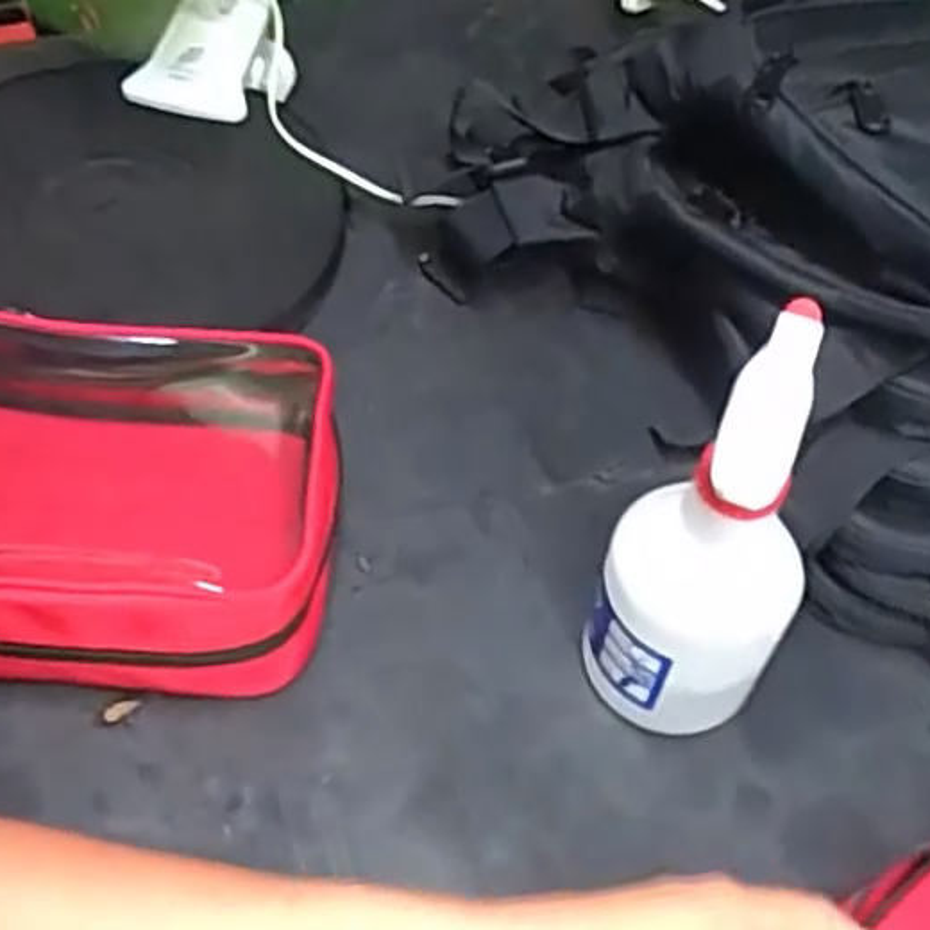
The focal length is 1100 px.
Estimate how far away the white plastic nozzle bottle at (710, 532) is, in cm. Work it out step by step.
Opposite edges: (820, 306), (614, 714)
Real size ~ 18.6 cm
Size in the image = sqrt((820 - 614)**2 + (714 - 306)**2) = 457 px
Distance from the camera = focal length * real size / size in the image = 1100 * 18.6 / 457 = 44.8 cm
